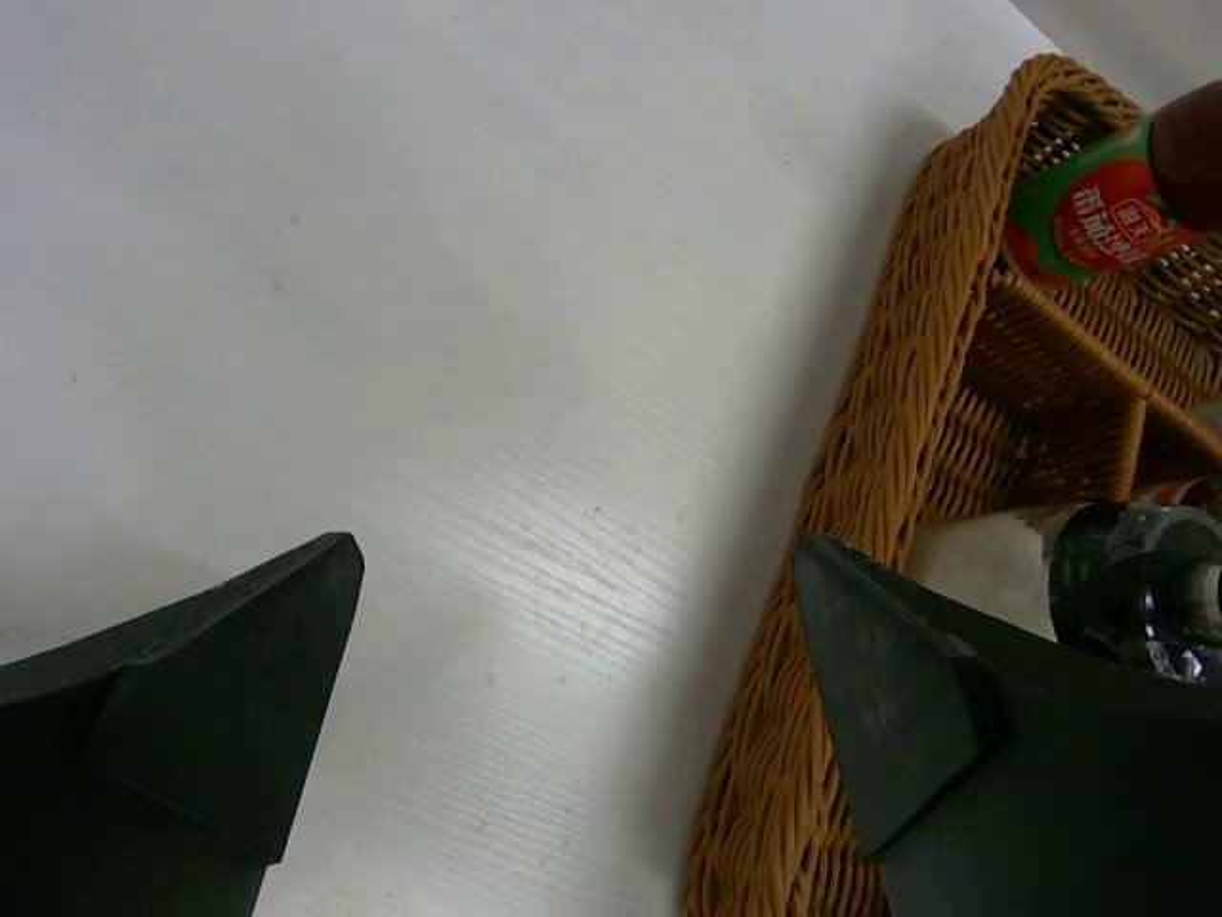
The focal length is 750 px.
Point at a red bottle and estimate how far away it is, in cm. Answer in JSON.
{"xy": [1138, 191], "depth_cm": 27.9}
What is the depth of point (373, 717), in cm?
22.9
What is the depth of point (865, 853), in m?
0.112
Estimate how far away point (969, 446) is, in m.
0.331
